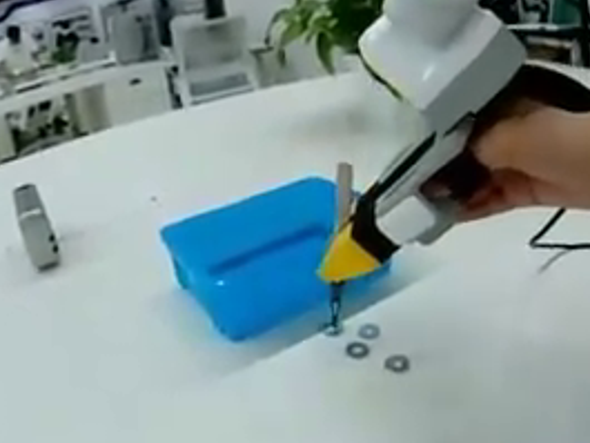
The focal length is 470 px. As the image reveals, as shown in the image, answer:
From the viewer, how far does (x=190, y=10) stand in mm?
4955

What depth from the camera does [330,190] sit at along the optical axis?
44.7 cm

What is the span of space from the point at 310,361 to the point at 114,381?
0.445ft

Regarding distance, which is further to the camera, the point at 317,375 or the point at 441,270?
the point at 441,270

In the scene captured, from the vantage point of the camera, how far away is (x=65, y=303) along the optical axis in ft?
1.267

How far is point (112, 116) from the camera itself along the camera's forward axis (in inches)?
100.02

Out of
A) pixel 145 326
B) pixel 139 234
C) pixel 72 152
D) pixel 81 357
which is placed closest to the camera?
pixel 81 357

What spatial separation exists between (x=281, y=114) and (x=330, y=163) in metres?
0.332

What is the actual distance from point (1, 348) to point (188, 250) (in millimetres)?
187

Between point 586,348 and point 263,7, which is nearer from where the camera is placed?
point 586,348

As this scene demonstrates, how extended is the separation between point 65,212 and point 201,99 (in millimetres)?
2291

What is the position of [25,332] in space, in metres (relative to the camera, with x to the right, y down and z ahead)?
(-0.230, 0.095, 0.348)

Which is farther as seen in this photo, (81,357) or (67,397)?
(81,357)

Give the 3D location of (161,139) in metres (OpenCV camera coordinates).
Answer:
(-0.259, -0.164, 0.888)

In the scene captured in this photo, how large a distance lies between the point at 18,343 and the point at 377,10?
644 millimetres

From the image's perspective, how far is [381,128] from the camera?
2.589ft

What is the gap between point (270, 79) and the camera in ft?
9.757

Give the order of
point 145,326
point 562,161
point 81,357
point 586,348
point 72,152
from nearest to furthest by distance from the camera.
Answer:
point 562,161, point 586,348, point 81,357, point 145,326, point 72,152

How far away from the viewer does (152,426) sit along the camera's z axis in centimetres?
25.7

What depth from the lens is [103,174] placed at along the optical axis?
0.725 metres

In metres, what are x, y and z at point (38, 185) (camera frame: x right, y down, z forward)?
(-0.437, -0.066, 0.723)

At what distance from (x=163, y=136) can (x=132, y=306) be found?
587mm

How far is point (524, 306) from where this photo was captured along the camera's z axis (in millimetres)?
328
